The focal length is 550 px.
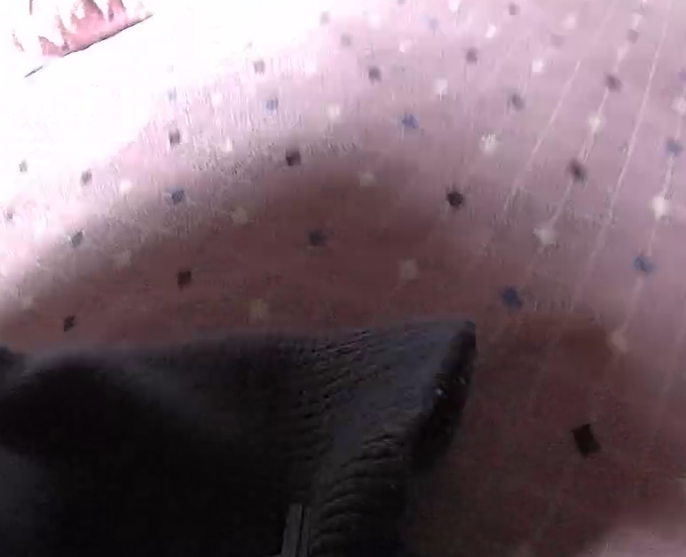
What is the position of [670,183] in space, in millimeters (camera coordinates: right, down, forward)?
(125, -42, 183)

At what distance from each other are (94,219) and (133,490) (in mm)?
151

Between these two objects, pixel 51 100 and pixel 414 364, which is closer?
pixel 414 364

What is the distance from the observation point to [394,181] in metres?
0.206

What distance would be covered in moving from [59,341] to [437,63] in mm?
216

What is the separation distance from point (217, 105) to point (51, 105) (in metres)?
0.171

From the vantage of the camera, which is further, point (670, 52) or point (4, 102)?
point (4, 102)

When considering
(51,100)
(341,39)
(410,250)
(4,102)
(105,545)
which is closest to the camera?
(105,545)

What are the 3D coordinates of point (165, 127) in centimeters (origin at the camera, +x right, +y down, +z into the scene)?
(-9.2, -8.3, 27.5)

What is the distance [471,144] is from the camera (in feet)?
0.700

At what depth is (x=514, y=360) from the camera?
0.148 m

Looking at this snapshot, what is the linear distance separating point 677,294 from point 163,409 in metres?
0.157

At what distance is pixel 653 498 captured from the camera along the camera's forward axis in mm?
114

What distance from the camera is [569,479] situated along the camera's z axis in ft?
0.404

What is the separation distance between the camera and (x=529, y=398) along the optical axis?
0.140 meters

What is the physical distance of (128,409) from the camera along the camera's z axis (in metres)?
0.138

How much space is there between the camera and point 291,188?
0.706ft

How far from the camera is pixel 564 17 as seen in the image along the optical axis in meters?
0.287

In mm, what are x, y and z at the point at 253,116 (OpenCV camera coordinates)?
(-43, -80, 259)

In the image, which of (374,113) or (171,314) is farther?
(374,113)

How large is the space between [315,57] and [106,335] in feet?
0.630

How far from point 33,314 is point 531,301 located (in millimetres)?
190

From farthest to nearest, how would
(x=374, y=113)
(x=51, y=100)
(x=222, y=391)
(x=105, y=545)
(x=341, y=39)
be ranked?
(x=51, y=100)
(x=341, y=39)
(x=374, y=113)
(x=222, y=391)
(x=105, y=545)
